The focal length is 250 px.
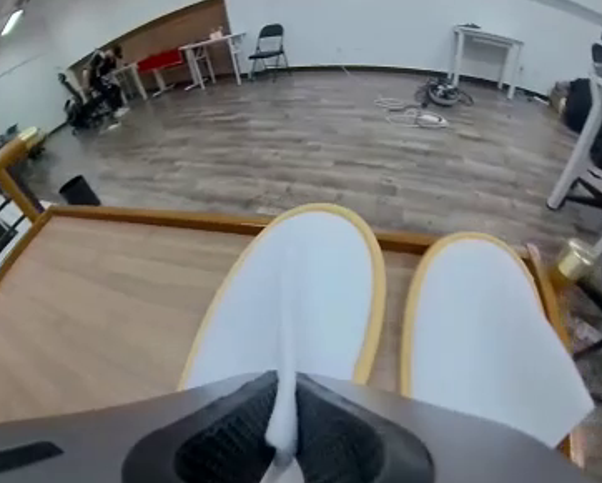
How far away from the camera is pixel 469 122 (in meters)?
1.921

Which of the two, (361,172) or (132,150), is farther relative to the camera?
(132,150)

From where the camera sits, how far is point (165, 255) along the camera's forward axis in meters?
0.254

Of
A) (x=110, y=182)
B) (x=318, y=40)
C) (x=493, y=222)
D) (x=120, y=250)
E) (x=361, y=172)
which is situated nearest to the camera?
(x=120, y=250)

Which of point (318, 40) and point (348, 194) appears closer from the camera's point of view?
point (348, 194)

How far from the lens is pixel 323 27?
119.97 inches

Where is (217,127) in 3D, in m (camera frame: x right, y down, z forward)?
(-0.818, -1.133, 2.295)

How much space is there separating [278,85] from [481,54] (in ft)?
9.254

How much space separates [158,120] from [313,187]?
8.976 feet

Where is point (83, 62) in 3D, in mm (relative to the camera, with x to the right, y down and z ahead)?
(-4843, -4152, 3883)

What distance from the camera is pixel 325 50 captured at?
10.846 feet

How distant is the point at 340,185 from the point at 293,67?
3.369 meters

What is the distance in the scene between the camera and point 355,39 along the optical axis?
305.6cm

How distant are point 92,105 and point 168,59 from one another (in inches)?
68.71

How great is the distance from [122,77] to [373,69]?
16.392 feet

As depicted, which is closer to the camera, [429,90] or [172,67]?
[429,90]

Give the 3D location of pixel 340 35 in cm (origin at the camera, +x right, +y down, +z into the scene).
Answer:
(59.1, -297.1, 307.7)

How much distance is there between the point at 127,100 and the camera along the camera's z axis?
4455mm

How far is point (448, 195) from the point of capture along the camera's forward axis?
50.05 inches

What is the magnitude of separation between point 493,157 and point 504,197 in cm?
48.5

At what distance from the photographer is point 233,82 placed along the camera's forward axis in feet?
12.011

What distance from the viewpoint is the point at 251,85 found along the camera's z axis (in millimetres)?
3316

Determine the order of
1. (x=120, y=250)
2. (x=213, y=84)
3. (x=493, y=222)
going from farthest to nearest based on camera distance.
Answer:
(x=213, y=84) > (x=493, y=222) > (x=120, y=250)
